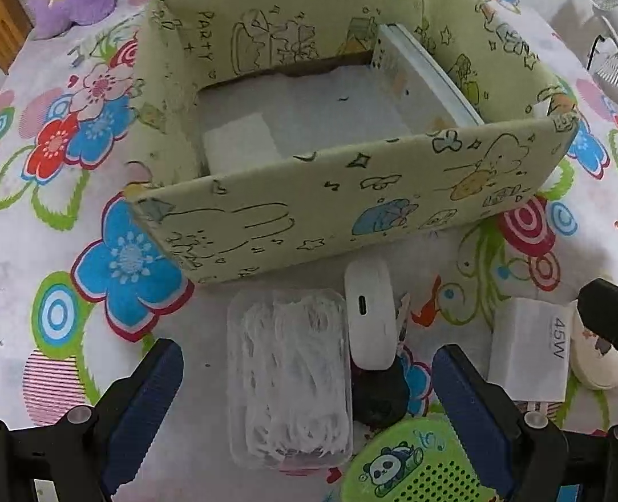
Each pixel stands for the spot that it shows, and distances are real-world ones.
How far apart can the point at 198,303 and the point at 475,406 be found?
152 mm

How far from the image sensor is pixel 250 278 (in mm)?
193

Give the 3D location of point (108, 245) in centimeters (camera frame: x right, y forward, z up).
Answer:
(-12.9, 19.9, 0.3)

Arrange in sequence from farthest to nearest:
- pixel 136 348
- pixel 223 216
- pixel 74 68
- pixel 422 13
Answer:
1. pixel 74 68
2. pixel 422 13
3. pixel 136 348
4. pixel 223 216

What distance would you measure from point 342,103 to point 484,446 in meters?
0.223

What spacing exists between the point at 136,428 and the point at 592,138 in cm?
39.1

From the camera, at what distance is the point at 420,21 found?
209 mm

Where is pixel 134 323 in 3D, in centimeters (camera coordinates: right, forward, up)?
(-10.1, 18.2, -4.2)

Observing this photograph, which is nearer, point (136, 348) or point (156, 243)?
point (156, 243)

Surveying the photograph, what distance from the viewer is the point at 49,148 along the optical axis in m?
0.230

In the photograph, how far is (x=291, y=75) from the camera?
23.7cm

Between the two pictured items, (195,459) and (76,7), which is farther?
(76,7)

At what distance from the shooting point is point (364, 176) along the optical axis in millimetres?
114

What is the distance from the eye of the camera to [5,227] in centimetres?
20.3

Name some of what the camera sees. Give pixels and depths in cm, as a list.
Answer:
- matt printed-fabric box [359,198]: 12.8 cm

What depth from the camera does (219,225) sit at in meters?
0.123

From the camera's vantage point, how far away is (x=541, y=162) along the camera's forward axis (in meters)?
0.135

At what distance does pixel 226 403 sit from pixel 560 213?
10.10 inches
